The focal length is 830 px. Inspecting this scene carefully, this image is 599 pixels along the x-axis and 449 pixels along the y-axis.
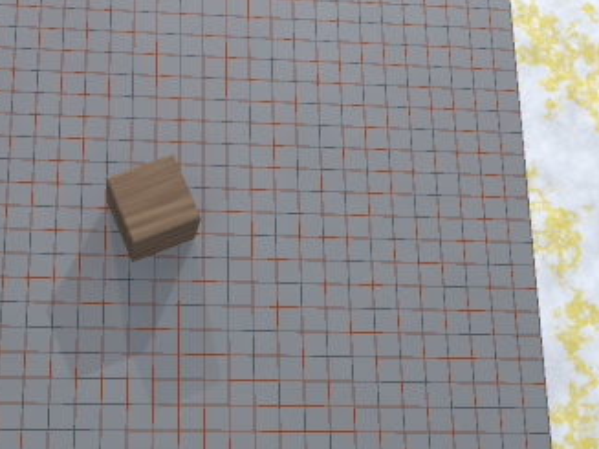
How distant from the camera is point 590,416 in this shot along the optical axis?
3.826ft

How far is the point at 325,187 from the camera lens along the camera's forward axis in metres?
0.507

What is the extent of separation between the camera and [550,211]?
1251 millimetres

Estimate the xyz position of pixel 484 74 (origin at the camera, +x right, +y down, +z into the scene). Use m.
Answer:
(0.115, -0.093, 0.554)

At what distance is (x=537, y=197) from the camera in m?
1.255

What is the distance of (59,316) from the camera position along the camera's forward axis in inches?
17.70

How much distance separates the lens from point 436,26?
0.558 m

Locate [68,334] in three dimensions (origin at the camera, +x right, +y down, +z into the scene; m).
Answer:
(-0.128, 0.061, 0.447)

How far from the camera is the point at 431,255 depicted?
50.8cm

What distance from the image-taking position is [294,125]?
1.692 feet

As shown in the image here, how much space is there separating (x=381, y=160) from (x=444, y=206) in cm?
4.7

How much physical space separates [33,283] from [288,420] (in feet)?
0.535
